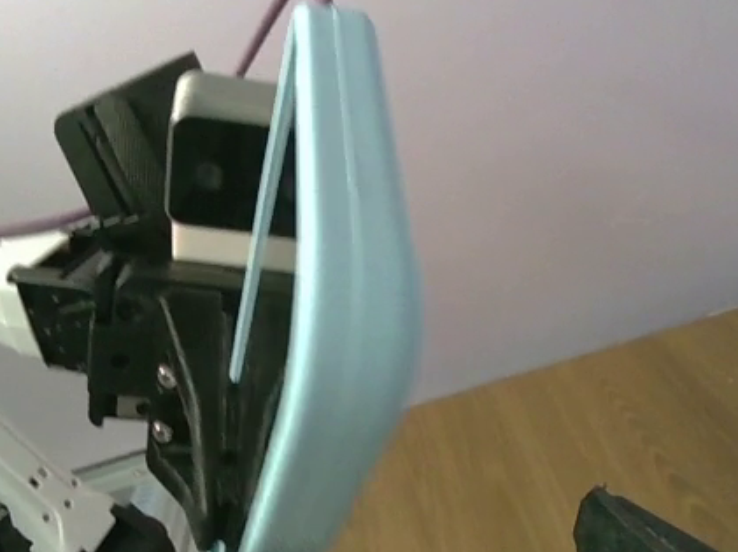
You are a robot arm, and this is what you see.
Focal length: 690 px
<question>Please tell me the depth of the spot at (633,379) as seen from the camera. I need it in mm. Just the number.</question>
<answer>708</answer>
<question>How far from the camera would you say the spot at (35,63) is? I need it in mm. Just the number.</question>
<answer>644</answer>
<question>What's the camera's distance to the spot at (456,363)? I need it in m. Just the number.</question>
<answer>0.822</answer>
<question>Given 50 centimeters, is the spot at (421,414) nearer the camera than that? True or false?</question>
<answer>false</answer>
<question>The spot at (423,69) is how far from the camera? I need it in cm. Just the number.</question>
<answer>68.3</answer>
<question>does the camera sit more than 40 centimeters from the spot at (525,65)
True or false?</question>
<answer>true</answer>
